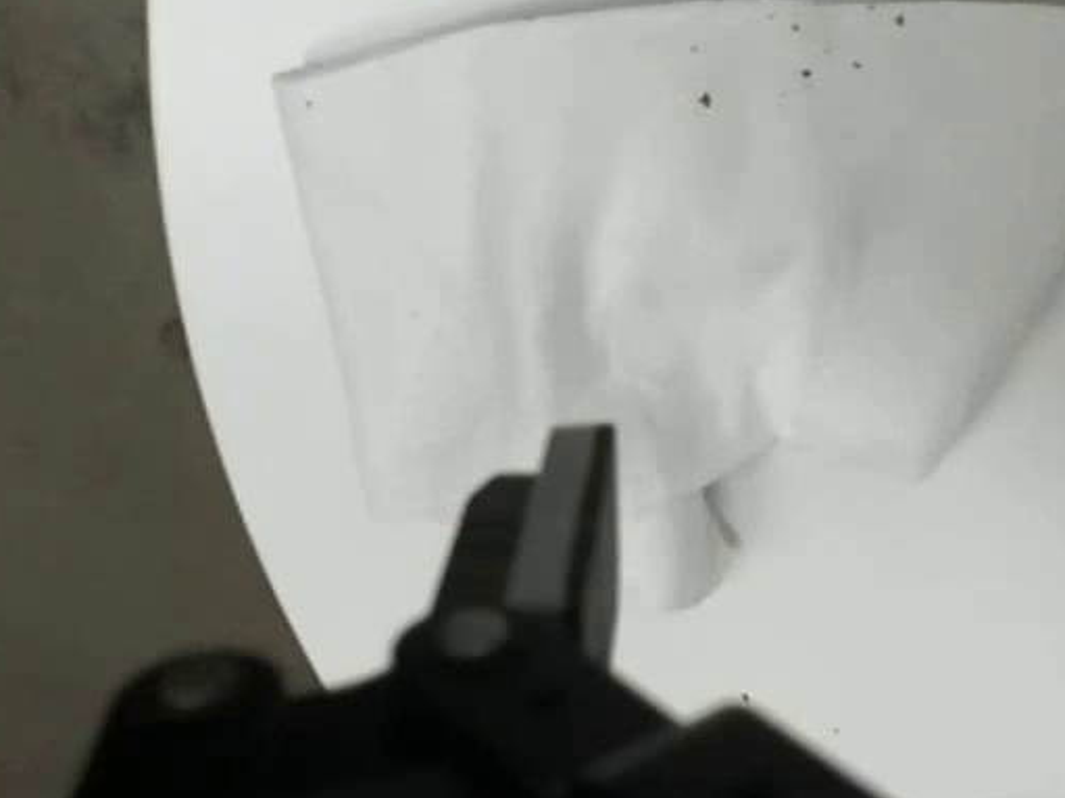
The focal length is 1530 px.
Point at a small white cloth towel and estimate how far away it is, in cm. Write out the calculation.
Location: (699, 219)
Edge pixels: (648, 7), (892, 469)
Size in the image = sqrt((892 - 648)^2 + (469 - 7)^2) = 522 px
Real size ≈ 15.6 cm
Depth = focal length * real size / size in the image = 1530 * 15.6 / 522 = 45.7 cm
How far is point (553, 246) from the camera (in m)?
0.456
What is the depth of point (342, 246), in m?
0.462
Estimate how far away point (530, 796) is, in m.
0.097
